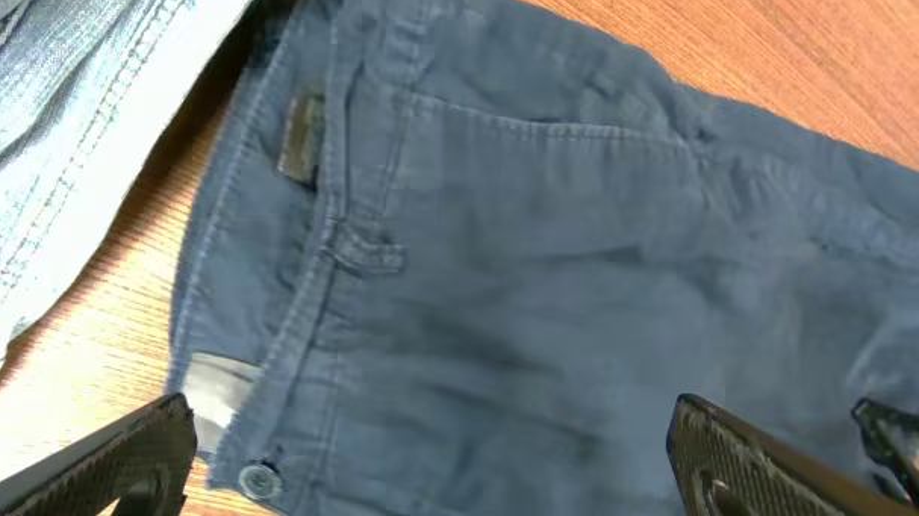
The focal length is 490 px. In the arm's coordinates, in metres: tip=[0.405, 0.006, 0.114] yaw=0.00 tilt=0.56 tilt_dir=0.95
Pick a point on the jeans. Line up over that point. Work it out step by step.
Jeans: pixel (566, 244)
Spot straight below the gripper: (334, 319)
Offset right in the image ≈ 0.120 m
Offset up in the image ≈ 0.033 m
Image right, in the arm's axes = (cos(yaw), sin(yaw)) = (cos(0.00), sin(0.00)) = (1.000, 0.000)
Image up, in the arm's axes = (-sin(yaw), cos(yaw)) = (0.000, 1.000)
Move = offset right · image right + offset up · image up = 0.120 · (1.000, 0.000) + 0.033 · (0.000, 1.000) = (0.120, 0.033) m
Goal = tip + move = (0.405, 0.006) + (0.120, 0.033) = (0.525, 0.039) m
Length of the move = √(0.120² + 0.033²) = 0.124 m
Lined up before the move (within 0.02 m)? 0.124 ≥ 0.02, so no
